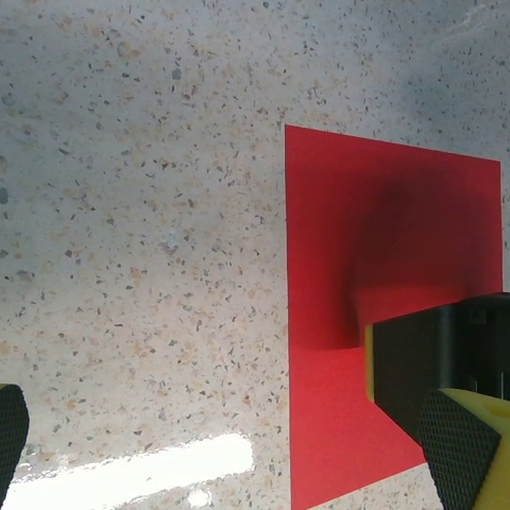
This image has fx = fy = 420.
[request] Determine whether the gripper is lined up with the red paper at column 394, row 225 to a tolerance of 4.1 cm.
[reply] No.
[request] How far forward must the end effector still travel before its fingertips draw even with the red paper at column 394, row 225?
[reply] Close to 0.15 m.
